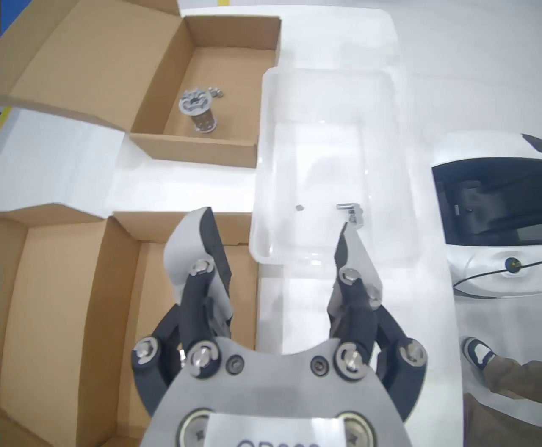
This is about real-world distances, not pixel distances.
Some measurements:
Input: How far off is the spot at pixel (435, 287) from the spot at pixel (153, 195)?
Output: 49.8cm.
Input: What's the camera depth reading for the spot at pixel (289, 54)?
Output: 44.0cm.
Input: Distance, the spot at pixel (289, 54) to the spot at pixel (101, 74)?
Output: 37.5cm.
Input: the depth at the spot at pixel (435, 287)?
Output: 30.5cm.
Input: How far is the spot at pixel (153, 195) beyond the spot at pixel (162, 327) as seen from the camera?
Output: 28.3cm.
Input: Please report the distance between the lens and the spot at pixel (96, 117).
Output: 30.5cm.
